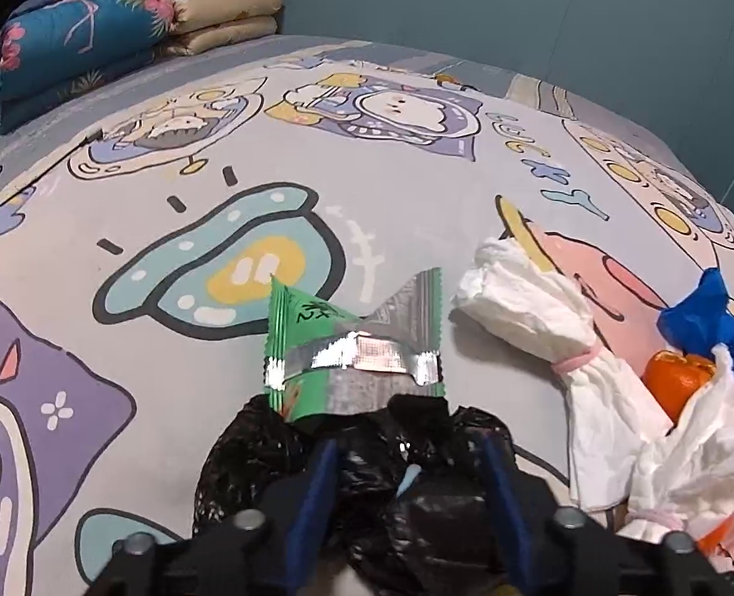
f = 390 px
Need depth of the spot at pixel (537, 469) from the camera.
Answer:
The camera sees the spot at pixel (537, 469) at a depth of 5.5 inches.
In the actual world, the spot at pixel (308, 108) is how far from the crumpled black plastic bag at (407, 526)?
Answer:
Between the spot at pixel (308, 108) and the crumpled black plastic bag at (407, 526), the distance is 17.6 inches.
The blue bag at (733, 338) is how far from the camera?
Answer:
The picture puts the blue bag at (733, 338) at a depth of 6.0 inches.
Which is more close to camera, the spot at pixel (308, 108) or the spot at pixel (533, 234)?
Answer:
Comparing how far the spot at pixel (308, 108) and the spot at pixel (533, 234) are from the camera, the nearer is the spot at pixel (533, 234).
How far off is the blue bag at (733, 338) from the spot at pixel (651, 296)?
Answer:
The distance of the spot at pixel (651, 296) from the blue bag at (733, 338) is about 3.4 inches.
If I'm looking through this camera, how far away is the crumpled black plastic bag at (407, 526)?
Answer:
Along the camera's viewing axis, the crumpled black plastic bag at (407, 526) is 3.6 inches out.
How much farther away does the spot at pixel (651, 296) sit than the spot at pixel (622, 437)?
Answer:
The extra depth of the spot at pixel (651, 296) over the spot at pixel (622, 437) is 3.9 inches.
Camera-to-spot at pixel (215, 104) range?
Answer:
The range from the camera to the spot at pixel (215, 104) is 16.9 inches.
